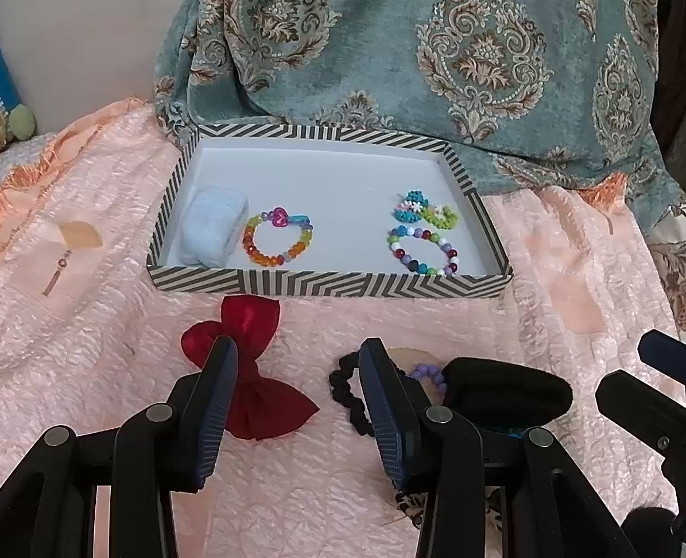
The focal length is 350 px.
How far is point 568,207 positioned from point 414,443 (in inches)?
19.33

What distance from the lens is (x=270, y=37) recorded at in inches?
15.81

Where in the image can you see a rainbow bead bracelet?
(279,240)

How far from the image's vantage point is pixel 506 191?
0.441m

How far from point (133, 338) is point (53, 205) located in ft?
0.787

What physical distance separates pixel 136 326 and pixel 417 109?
431mm

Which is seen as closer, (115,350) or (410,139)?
(115,350)

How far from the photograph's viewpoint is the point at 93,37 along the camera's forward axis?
0.382 metres

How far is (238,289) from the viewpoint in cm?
28.5

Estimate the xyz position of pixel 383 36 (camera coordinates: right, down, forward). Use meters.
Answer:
(0.065, -0.326, 0.399)

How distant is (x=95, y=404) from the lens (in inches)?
7.63

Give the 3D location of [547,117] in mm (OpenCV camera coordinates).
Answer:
(327, -241, 443)

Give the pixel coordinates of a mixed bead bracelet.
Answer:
(423, 251)

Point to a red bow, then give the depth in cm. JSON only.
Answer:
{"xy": [252, 377], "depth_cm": 23.0}

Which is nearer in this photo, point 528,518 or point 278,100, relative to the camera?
point 528,518

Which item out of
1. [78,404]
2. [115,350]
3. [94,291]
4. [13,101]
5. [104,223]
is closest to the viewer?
[78,404]

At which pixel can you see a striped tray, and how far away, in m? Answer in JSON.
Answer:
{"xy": [330, 285], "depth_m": 0.290}

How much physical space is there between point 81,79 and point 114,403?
593 mm

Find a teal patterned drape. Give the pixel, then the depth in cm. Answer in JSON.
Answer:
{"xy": [416, 15], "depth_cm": 38.1}

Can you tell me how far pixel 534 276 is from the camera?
0.338 meters

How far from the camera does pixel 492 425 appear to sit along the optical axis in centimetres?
22.5

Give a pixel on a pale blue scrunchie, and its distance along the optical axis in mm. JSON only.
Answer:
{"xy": [212, 227], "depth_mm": 285}

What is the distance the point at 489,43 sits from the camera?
0.397 m
